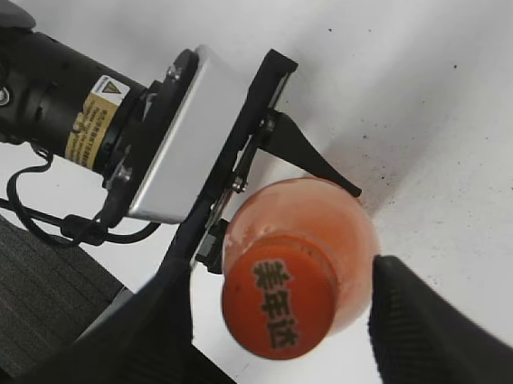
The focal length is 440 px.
Report the depth value at the cap seen at (280, 299).
approximately 11.0 centimetres
